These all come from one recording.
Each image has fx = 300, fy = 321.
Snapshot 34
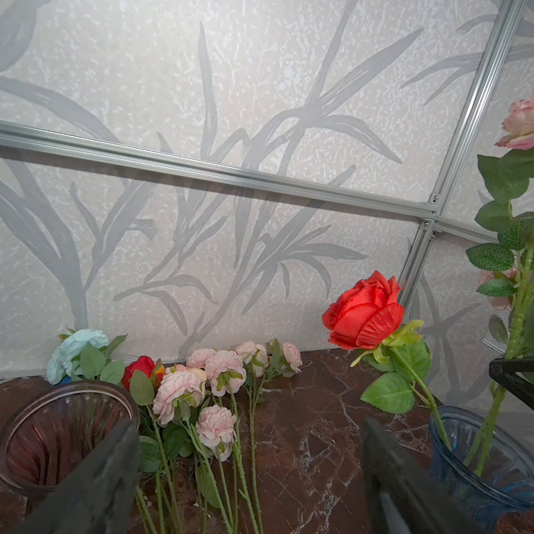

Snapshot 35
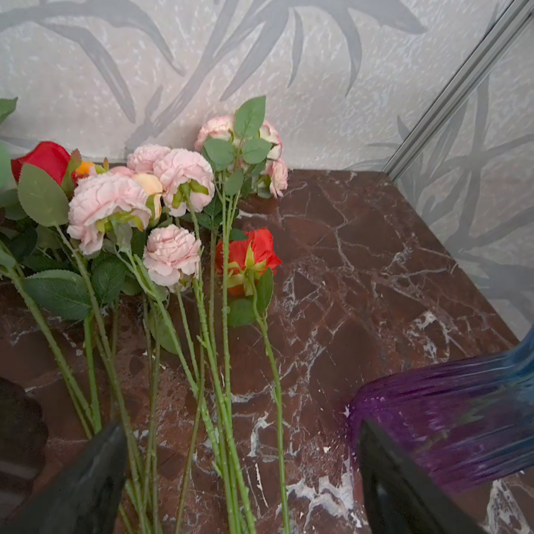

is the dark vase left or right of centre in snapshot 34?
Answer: Right.
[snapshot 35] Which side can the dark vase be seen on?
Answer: Right.
